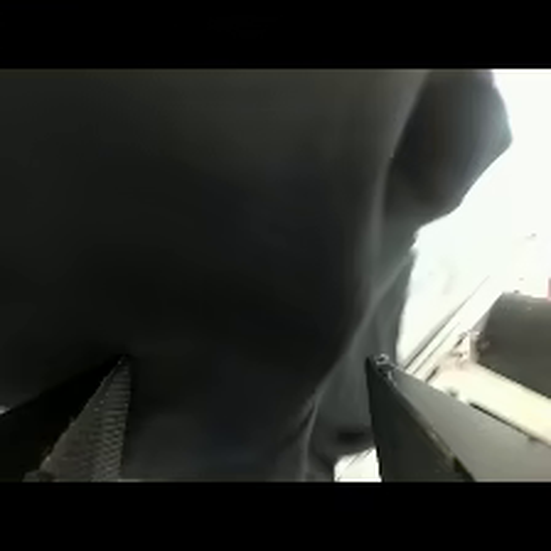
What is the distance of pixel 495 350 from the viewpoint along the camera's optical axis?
530 millimetres

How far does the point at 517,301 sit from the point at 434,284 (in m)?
0.148

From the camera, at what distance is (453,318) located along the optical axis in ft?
1.631

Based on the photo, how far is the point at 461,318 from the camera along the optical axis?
0.509m

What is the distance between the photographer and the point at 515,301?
557 mm

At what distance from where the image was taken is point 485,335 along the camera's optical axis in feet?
1.786

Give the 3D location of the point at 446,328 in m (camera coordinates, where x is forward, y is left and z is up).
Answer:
(0.489, -0.157, -0.036)

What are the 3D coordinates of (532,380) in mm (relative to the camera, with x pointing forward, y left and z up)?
(487, -227, -78)

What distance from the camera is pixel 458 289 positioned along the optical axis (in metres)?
0.496

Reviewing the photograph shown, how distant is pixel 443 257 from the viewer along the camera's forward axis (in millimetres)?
461

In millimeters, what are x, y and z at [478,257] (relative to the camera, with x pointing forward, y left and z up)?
(518, -194, 25)

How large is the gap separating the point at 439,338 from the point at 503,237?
0.146 metres

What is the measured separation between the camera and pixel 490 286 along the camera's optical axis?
1.818 feet

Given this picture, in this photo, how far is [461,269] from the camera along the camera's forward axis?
0.493 metres
